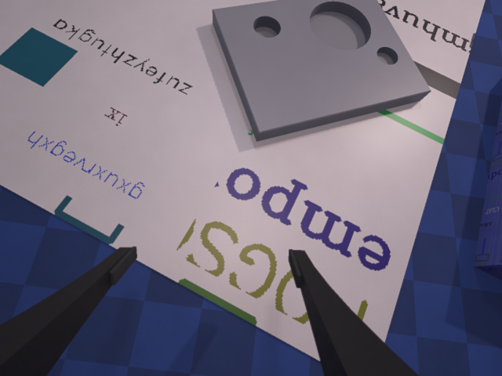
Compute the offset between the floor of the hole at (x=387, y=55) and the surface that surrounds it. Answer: 0.6 centimetres
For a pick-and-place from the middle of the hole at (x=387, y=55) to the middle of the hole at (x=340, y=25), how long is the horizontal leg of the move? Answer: 4.0 centimetres
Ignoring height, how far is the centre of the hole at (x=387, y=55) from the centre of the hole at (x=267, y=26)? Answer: 8.7 centimetres
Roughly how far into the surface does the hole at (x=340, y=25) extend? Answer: 0.9 centimetres
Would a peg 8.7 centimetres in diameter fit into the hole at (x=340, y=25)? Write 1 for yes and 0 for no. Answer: 0
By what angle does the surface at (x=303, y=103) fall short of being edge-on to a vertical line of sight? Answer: 90°
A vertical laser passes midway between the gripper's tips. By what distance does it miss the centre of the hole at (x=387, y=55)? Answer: 18.2 centimetres
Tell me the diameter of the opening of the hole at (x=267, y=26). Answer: 1.9 centimetres
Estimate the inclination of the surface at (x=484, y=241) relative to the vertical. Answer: 0°
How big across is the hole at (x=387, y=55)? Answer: 1.6 centimetres
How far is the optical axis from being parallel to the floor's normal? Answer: 20°
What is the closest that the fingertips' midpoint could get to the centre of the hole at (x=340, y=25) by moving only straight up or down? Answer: 18.5 centimetres
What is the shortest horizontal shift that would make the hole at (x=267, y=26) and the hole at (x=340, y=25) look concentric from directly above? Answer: 5.5 centimetres
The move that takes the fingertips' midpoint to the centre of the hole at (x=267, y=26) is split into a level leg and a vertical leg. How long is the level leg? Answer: 15.9 centimetres
